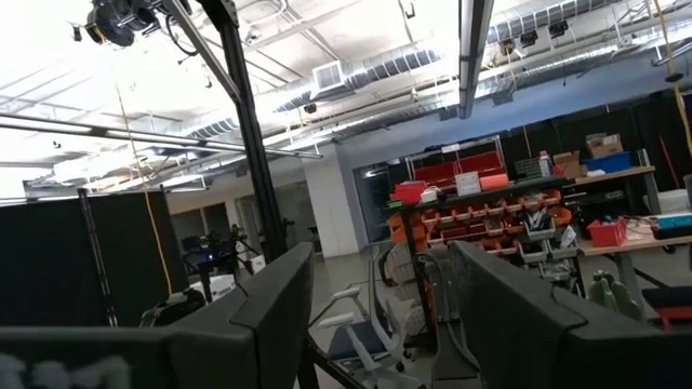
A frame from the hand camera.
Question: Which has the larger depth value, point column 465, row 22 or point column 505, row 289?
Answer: point column 465, row 22

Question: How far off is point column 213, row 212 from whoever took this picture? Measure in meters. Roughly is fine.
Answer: 5.1

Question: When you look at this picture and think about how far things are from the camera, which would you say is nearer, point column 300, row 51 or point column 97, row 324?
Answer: point column 97, row 324

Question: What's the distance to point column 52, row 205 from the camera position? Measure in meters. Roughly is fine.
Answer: 2.0

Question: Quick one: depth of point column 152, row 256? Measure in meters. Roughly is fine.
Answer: 2.4

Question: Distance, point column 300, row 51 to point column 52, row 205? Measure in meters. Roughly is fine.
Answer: 2.7

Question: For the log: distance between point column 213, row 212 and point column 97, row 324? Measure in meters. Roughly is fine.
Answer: 3.2

